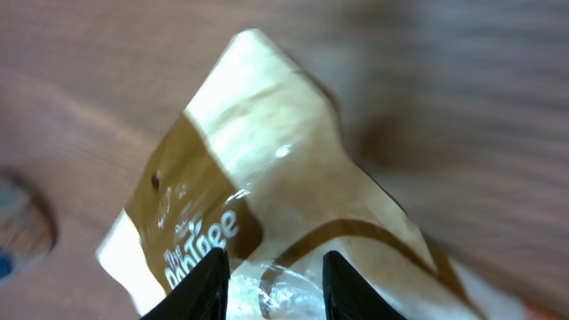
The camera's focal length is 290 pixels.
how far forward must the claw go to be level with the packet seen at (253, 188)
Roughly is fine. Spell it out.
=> three centimetres
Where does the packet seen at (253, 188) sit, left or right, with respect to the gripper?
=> left
